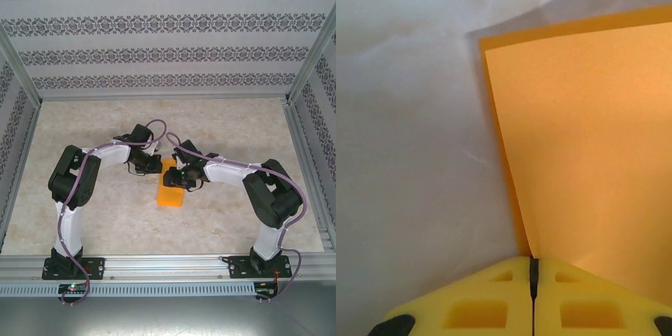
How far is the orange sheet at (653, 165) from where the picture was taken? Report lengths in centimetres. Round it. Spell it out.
eleven centimetres

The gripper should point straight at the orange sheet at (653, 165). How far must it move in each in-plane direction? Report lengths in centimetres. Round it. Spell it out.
three centimetres right and two centimetres up

